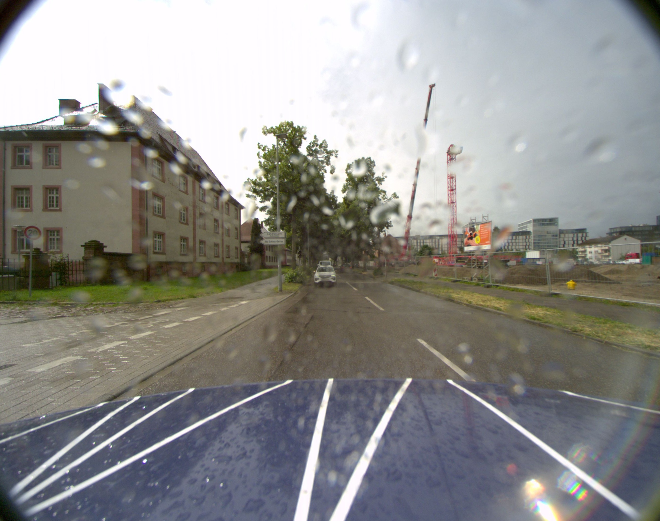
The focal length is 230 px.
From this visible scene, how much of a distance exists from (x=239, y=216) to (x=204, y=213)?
1217 cm

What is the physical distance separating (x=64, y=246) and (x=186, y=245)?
862cm

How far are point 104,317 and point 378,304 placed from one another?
31.7 feet

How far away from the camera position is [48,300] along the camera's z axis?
968 cm

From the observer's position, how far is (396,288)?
49.8 feet

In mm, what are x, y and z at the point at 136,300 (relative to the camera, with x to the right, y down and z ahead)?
(-8421, 1619, 10017)

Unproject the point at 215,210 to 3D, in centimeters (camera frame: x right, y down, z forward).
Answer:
(-1563, -713, 3118)

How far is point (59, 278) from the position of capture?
13.1m

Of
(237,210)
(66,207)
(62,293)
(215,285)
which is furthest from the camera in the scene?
(237,210)

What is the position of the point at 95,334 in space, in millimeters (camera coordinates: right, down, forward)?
(-5782, 1741, 5694)

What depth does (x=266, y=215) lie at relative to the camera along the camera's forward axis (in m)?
17.6

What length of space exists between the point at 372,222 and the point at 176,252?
20.9 metres

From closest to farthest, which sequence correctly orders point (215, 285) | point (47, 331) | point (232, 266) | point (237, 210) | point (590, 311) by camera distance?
point (47, 331) → point (590, 311) → point (215, 285) → point (232, 266) → point (237, 210)

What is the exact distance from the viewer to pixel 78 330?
19.9 feet

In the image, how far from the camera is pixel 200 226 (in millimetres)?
27645

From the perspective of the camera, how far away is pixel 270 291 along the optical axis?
1340 cm

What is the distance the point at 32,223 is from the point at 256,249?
36.7 metres

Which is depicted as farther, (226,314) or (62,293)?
(62,293)

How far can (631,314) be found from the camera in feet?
22.3

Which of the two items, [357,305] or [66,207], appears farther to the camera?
[66,207]

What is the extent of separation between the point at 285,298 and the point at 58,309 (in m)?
8.47

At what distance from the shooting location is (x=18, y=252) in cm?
1815

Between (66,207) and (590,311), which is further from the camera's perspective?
(66,207)
